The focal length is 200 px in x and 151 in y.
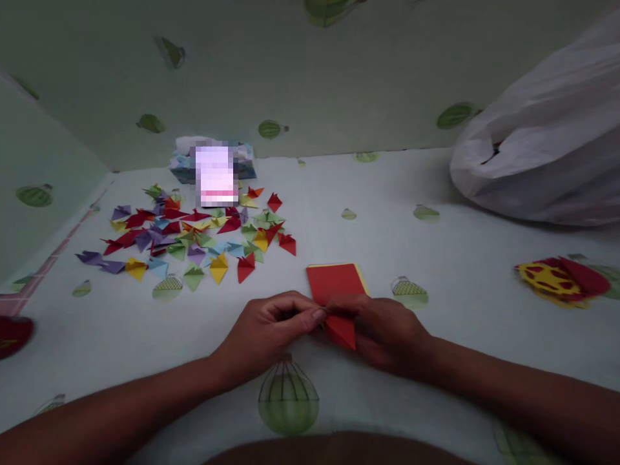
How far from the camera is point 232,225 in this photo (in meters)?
0.351

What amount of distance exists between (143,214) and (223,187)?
172mm

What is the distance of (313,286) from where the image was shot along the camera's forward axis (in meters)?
0.286

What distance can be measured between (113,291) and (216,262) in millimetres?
166

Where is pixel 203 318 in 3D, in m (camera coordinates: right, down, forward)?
(-0.143, 0.154, 0.247)

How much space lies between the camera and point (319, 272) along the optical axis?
0.298m

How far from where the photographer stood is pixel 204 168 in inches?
16.01

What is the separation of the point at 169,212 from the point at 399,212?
438mm

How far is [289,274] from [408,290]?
0.166m

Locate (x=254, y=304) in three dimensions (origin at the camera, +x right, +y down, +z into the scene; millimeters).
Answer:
(-58, 100, 202)

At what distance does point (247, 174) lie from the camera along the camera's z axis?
43.3cm

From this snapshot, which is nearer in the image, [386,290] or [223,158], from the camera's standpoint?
[386,290]

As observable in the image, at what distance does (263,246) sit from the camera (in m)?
0.325

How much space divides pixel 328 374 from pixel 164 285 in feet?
0.869

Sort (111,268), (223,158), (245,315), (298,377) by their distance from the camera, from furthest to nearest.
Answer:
1. (223,158)
2. (111,268)
3. (298,377)
4. (245,315)

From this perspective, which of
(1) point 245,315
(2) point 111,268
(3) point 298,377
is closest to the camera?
(1) point 245,315

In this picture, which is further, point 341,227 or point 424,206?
point 424,206

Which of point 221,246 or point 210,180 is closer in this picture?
point 221,246

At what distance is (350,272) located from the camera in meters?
0.304

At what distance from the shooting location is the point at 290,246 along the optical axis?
328mm

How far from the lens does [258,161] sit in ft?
1.604

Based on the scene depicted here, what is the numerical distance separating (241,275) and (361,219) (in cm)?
24.7

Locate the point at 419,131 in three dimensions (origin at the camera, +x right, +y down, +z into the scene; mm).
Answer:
(259, -325, 551)
